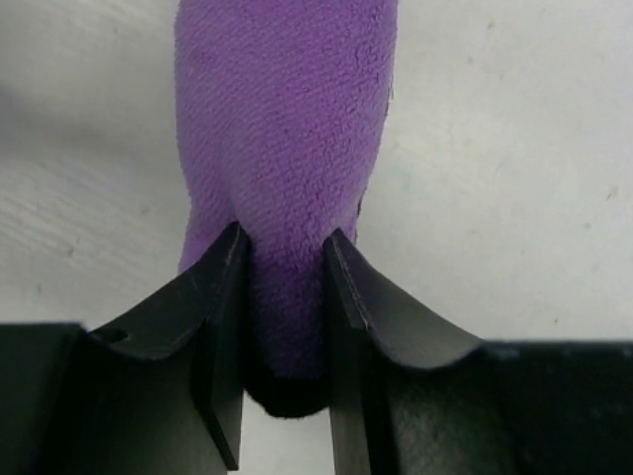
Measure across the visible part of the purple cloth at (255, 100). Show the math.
Physical size ≈ 5.3 cm
Edges: (177, 97), (386, 107)
Size in pixels = sqrt((386 - 177)^2 + (107 - 97)^2) = 209 px
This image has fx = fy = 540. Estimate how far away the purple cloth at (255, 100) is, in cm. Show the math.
Depth = focal length * physical size / size in pixels = 540 * 5.3 / 209 = 13.7 cm
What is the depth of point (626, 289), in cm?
27.1
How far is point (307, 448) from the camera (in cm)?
25.8
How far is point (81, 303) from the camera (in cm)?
24.1
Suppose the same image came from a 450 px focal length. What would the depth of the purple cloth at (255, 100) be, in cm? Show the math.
Depth = focal length * physical size / size in pixels = 450 * 5.3 / 209 = 11.4 cm
